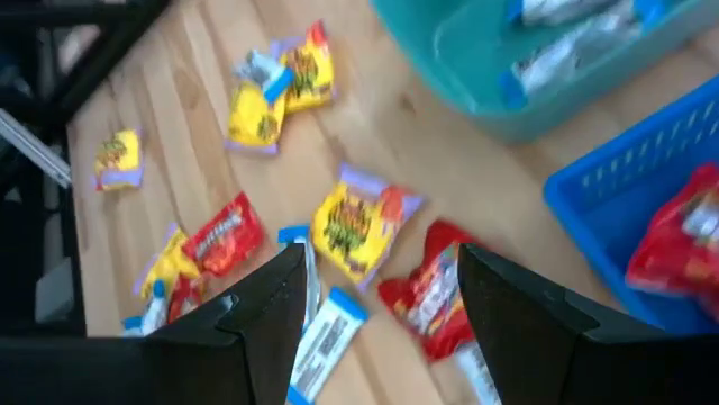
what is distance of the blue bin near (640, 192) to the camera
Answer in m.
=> Around 0.194 m
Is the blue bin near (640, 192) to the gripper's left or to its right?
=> Right
